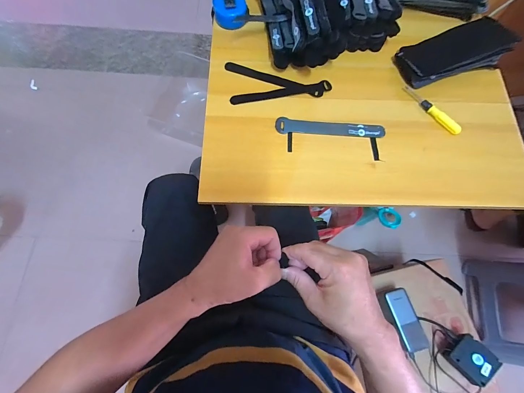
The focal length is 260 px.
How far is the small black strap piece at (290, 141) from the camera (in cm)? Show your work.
Opposite edges: (290, 132), (289, 152)
Actual size across the view: about 3.7 cm
Apparent size = sqrt((290 - 289)^2 + (152 - 132)^2) = 20 px
Distance = focal length * actual size / apparent size = 260 * 3.7 / 20 = 48.1 cm
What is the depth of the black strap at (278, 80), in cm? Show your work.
Opposite edges: (225, 68), (331, 89)
Actual size across the view: about 21.3 cm
Apparent size = sqrt((331 - 225)^2 + (89 - 68)^2) = 108 px
Distance = focal length * actual size / apparent size = 260 * 21.3 / 108 = 51.3 cm
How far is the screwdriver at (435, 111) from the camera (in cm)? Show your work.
Opposite edges: (404, 86), (459, 133)
Actual size across the view: about 13.8 cm
Apparent size = sqrt((459 - 404)^2 + (133 - 86)^2) = 72 px
Distance = focal length * actual size / apparent size = 260 * 13.8 / 72 = 49.8 cm
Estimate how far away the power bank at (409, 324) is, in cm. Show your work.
Opposite edges: (393, 289), (420, 351)
Actual size across the view: about 15.2 cm
Apparent size = sqrt((420 - 393)^2 + (351 - 289)^2) = 68 px
Distance = focal length * actual size / apparent size = 260 * 15.2 / 68 = 58.1 cm
